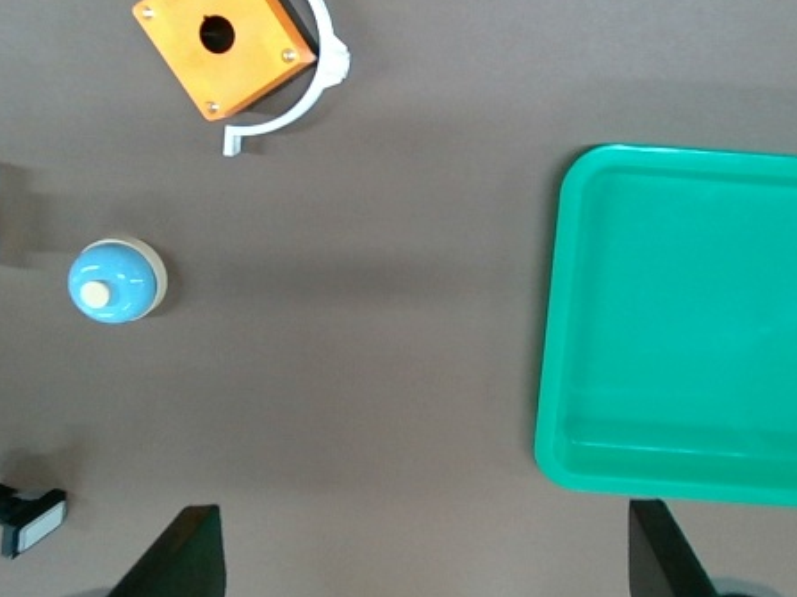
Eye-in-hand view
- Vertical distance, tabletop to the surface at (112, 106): 0mm.
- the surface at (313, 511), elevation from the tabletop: 0mm.
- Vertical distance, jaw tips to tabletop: 346mm.
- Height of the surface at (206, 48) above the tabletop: 63mm.
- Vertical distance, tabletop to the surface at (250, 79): 63mm.
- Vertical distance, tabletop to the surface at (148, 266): 18mm.
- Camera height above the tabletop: 485mm.
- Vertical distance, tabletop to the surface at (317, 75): 17mm.
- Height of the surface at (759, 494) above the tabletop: 28mm.
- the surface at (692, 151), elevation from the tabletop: 23mm.
